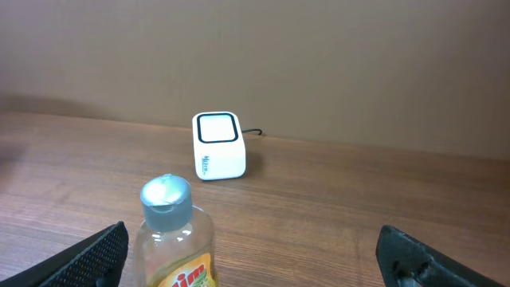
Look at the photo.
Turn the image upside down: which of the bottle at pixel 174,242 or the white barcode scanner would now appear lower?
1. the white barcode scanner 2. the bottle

1

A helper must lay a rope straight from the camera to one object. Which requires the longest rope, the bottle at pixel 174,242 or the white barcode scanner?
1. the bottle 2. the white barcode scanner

2

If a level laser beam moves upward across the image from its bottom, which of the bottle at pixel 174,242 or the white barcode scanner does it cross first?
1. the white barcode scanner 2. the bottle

2

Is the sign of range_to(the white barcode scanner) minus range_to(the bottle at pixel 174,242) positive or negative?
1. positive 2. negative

1

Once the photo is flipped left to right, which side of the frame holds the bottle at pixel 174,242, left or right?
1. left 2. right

2

